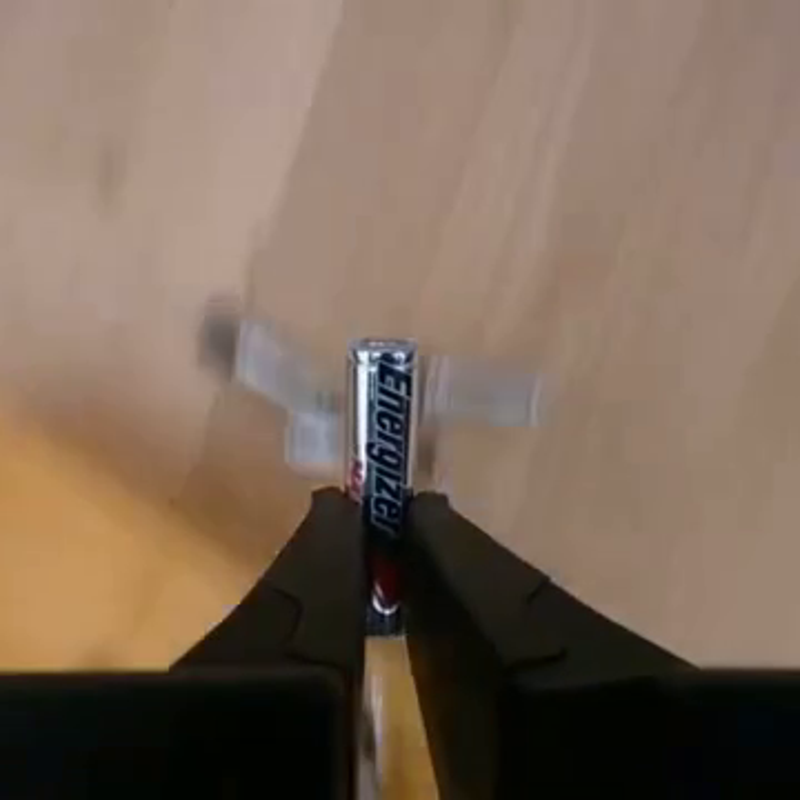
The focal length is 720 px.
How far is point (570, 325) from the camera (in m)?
0.197
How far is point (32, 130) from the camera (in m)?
0.208
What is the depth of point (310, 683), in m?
0.036
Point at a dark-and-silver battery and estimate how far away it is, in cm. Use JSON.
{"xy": [383, 363], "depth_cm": 9.4}
